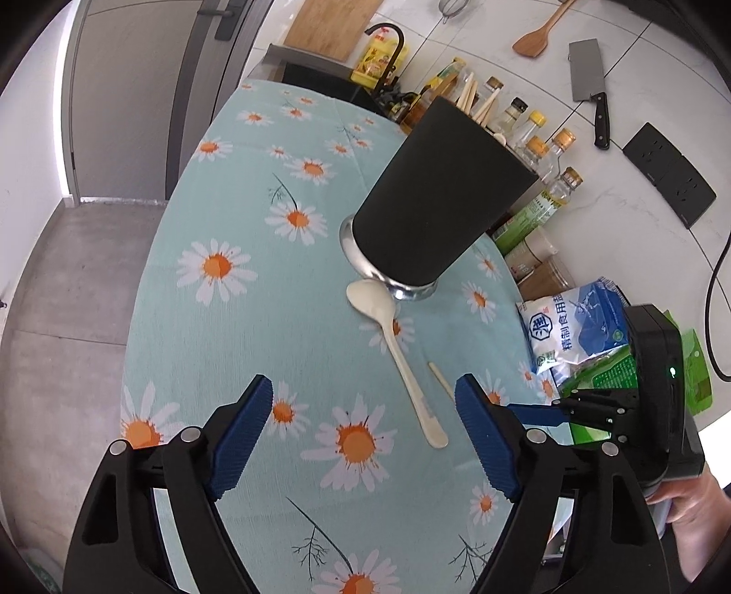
How far into the scene is the spoon @ (396, 360), counting from the camera?
Answer: 218 mm
Which is at less depth: point (352, 380) or point (306, 501)?
Answer: Point (306, 501)
Are the camera and point (553, 131) separated by more than 210 mm?
Answer: Yes
